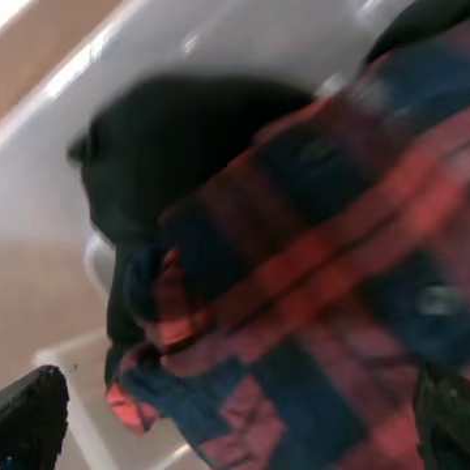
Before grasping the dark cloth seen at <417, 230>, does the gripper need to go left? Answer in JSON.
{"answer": false}
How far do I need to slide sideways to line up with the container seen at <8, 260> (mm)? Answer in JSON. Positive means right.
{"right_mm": -145}
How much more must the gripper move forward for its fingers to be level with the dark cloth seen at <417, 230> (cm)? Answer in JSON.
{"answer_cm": 8.4}
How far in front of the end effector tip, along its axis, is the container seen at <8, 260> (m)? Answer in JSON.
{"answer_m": 0.170}
